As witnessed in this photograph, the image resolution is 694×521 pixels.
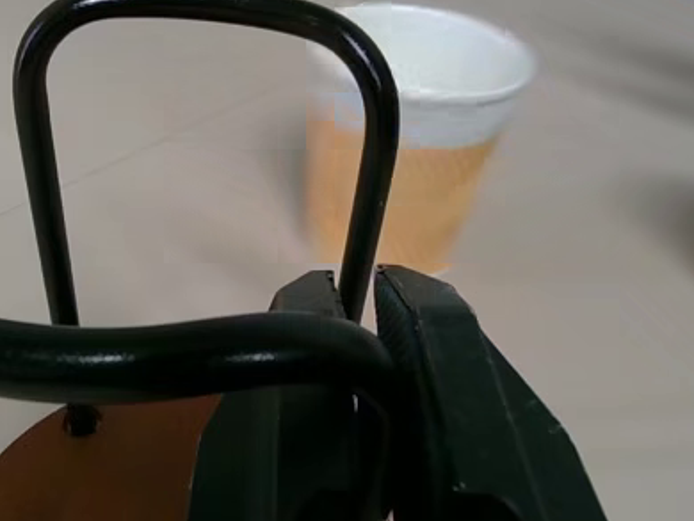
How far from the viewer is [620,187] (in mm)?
333

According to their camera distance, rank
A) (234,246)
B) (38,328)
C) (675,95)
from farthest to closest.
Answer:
(675,95)
(234,246)
(38,328)

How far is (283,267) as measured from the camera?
0.861ft

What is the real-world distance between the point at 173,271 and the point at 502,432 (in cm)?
20.3

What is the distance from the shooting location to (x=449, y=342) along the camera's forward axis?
2.91 inches

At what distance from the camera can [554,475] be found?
6.4 centimetres

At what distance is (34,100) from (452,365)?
68mm

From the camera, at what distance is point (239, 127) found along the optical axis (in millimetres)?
333

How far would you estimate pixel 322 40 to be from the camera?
0.089 meters

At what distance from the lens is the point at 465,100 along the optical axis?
218 mm

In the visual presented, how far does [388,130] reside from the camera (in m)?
0.094

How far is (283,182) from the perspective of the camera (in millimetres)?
303

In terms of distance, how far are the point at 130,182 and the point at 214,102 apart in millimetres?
78

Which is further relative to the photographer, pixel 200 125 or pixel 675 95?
pixel 675 95

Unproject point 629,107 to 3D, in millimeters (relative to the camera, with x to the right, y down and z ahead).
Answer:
(156, -85, 401)

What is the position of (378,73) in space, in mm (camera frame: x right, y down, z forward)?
(4, -24, 90)

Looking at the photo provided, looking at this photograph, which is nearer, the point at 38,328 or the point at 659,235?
the point at 38,328

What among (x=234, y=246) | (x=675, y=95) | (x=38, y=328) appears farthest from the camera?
(x=675, y=95)

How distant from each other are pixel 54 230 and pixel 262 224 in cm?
17.3

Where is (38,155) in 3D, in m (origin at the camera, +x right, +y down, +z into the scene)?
(-0.046, -0.016, 0.100)

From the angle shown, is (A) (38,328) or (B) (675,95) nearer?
(A) (38,328)

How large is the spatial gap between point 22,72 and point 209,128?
24.0 cm

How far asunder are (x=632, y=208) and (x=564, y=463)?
280 millimetres
